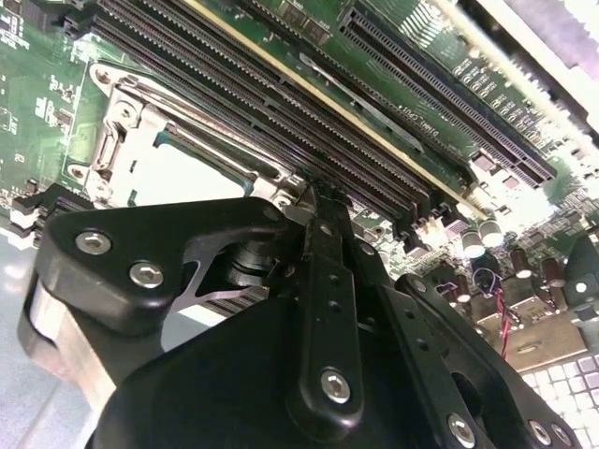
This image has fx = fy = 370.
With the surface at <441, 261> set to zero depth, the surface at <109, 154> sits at -25mm.
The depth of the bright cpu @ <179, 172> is 150mm.
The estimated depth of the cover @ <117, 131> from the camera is 144mm.
